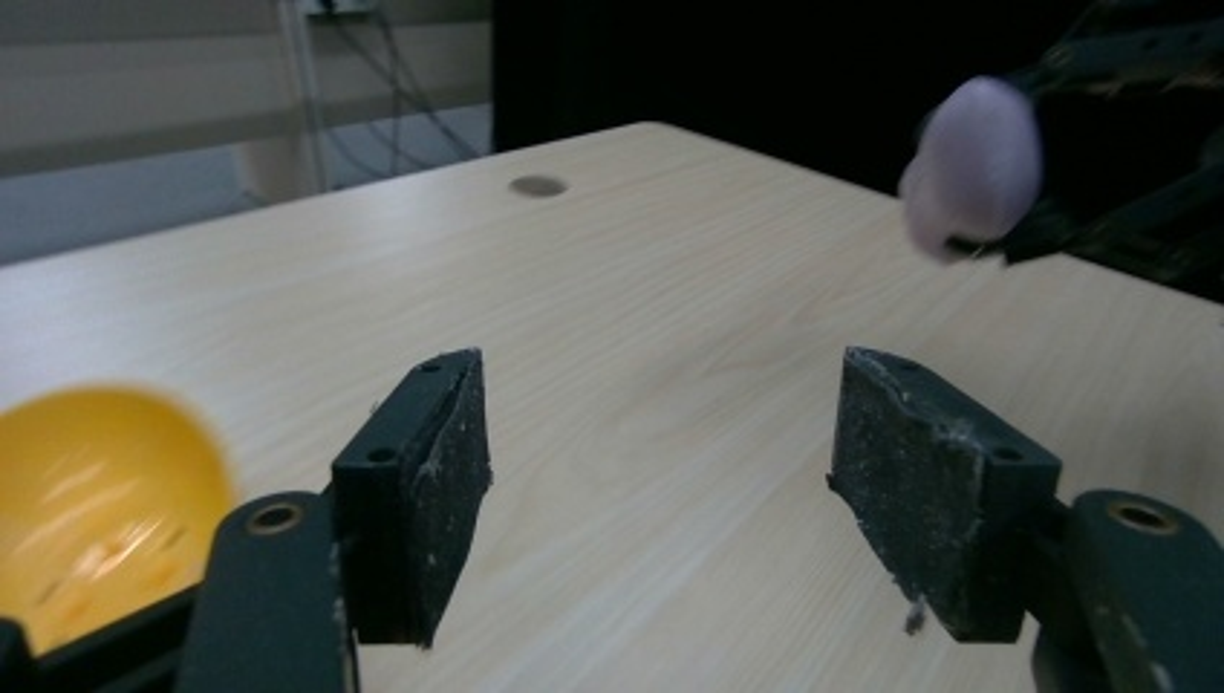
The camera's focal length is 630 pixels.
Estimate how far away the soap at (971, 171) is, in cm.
20.4
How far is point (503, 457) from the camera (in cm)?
27.6
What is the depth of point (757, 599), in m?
0.229
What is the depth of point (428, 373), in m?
0.092
